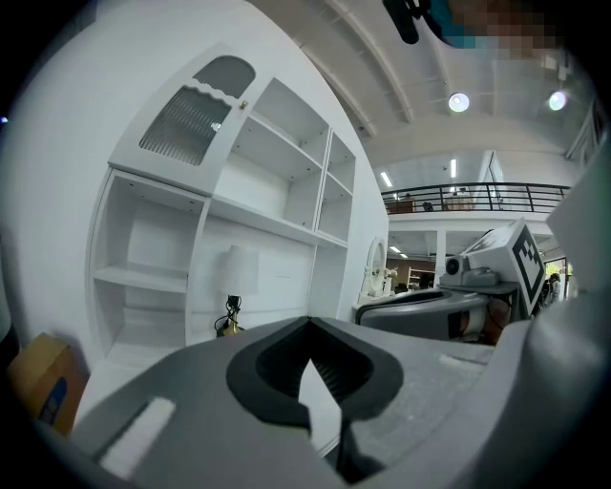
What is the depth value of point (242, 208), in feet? 1.3 feet
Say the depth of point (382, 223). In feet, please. 6.4 feet
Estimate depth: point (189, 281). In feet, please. 1.0 feet
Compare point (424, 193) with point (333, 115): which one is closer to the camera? point (333, 115)
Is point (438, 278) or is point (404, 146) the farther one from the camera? point (404, 146)
